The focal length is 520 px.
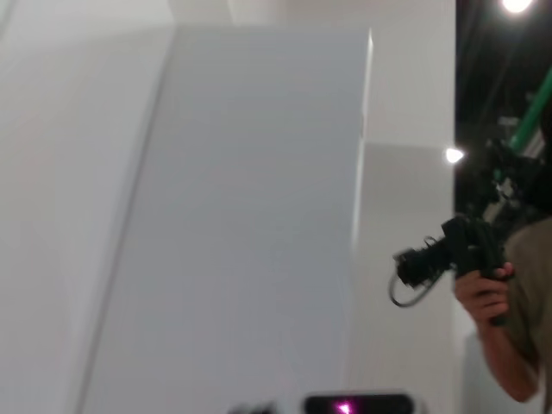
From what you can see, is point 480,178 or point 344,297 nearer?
point 344,297

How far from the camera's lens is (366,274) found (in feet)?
5.639

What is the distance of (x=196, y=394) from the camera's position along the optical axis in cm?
76.8

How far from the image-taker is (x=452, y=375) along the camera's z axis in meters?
1.571

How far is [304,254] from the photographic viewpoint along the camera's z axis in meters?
0.834

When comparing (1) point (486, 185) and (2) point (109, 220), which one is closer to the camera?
(2) point (109, 220)

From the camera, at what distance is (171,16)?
1.052 m

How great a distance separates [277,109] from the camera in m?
0.952

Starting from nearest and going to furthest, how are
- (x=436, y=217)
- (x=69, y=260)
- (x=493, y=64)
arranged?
(x=69, y=260), (x=436, y=217), (x=493, y=64)

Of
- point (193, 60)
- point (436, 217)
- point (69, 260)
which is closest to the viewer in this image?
point (69, 260)

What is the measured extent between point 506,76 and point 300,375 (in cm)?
371.5

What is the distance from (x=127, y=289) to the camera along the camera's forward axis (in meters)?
0.841

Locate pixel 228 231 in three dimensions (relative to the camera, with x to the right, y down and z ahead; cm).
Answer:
(-7.0, 3.7, 86.4)

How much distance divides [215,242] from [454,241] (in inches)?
14.93

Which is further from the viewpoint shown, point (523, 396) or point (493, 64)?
point (493, 64)

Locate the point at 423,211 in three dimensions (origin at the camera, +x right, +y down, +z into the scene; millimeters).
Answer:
(521, 8, 1799)

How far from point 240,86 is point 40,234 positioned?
46.5 centimetres

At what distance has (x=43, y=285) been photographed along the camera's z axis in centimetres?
68.9

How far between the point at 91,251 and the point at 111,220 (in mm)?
72

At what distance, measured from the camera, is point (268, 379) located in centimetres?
76.4

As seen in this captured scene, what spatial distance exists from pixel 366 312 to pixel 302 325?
3.029 ft

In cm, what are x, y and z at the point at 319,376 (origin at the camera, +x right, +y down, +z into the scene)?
(7.1, 24.1, 75.9)

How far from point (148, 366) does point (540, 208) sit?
2.772ft
